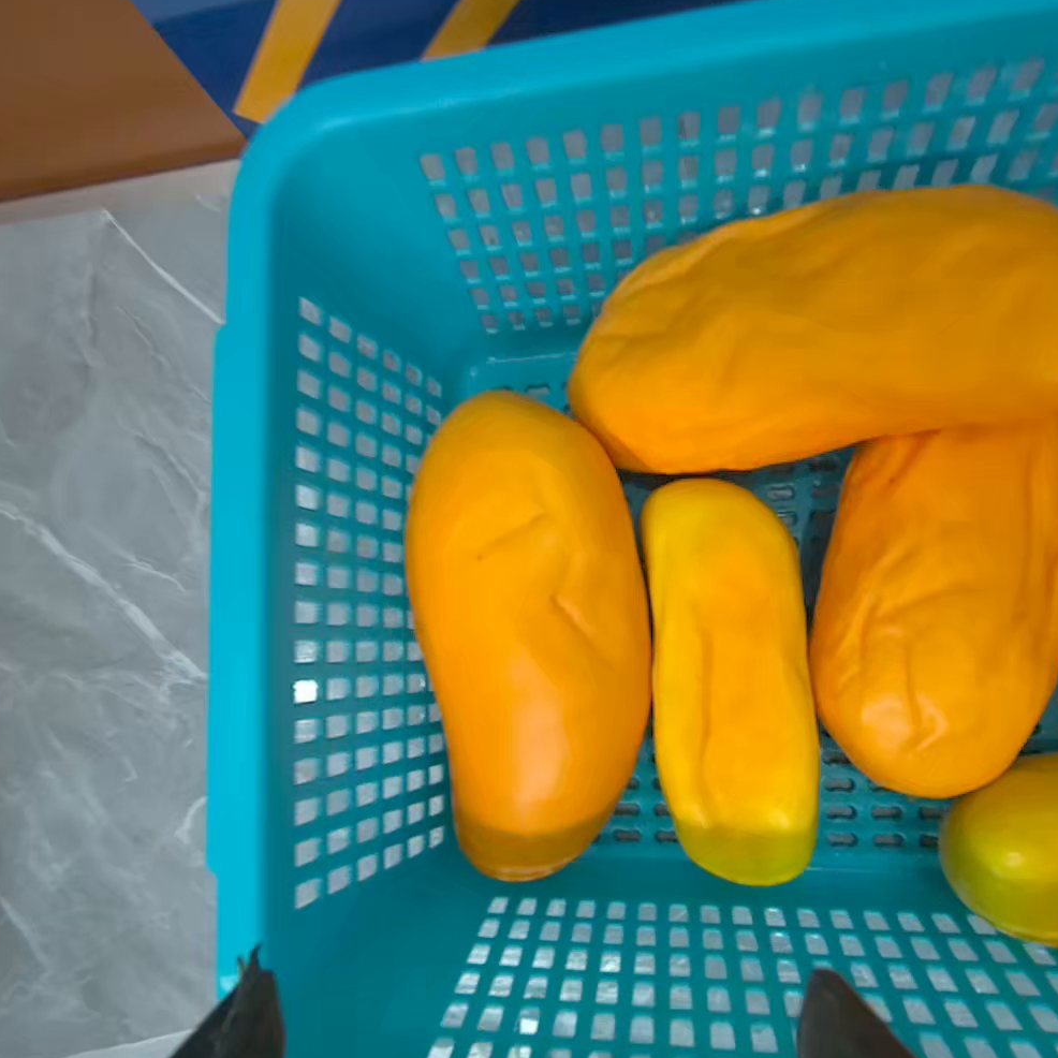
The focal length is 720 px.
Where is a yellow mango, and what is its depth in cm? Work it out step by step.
Location: (738, 736)
Edges: (654, 688), (808, 676)
Size in the image = √((808 - 654)² + (688 - 676)²) = 154 px
True size ≈ 4.6 cm
Distance = focal length · true size / size in the image = 720 · 4.6 / 154 = 21.5 cm
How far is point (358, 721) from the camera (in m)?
0.229
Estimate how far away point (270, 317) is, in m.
0.200
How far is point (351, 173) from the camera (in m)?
0.209
